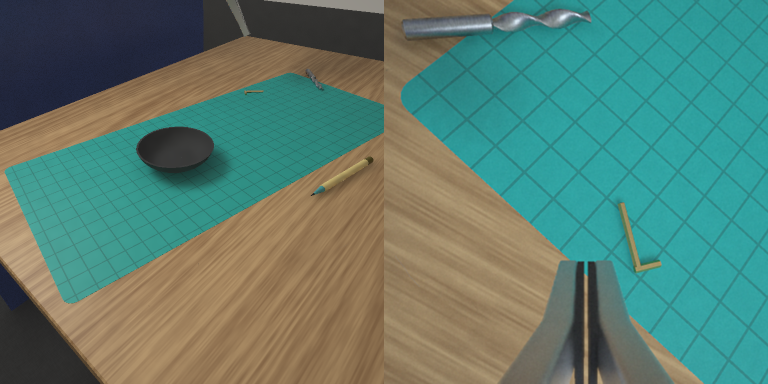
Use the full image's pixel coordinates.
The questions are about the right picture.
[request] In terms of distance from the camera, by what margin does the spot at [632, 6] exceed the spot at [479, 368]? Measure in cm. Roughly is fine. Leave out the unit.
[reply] 7
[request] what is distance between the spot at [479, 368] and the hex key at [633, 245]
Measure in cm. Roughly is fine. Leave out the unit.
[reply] 10
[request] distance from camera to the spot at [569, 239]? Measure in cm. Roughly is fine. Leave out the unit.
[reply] 21
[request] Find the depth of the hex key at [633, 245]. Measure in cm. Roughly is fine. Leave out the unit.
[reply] 21
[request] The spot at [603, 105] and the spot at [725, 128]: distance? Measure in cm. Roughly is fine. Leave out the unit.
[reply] 8
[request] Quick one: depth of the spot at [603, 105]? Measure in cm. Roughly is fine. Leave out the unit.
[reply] 23
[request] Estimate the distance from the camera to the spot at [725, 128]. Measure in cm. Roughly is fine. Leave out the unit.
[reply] 25
